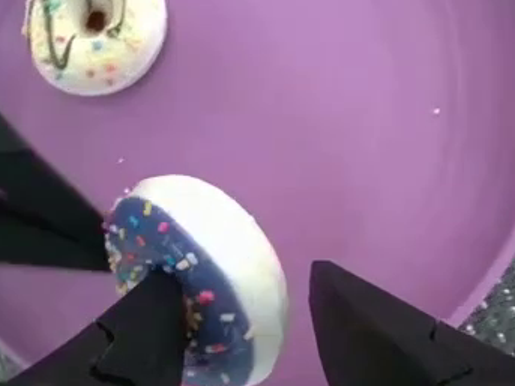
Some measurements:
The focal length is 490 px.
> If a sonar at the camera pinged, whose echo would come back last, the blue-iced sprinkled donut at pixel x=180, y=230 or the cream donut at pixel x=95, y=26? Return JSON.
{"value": "the cream donut"}
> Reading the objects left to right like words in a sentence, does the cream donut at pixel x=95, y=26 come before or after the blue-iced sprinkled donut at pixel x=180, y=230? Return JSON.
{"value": "before"}
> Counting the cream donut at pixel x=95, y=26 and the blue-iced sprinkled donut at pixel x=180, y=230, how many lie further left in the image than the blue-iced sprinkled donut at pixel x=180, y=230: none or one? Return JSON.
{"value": "one"}
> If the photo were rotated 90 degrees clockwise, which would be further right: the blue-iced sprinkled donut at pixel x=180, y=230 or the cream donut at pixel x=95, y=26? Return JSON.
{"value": "the cream donut"}
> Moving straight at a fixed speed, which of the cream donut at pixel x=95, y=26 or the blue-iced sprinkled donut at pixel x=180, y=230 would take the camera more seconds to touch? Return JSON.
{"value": "the cream donut"}
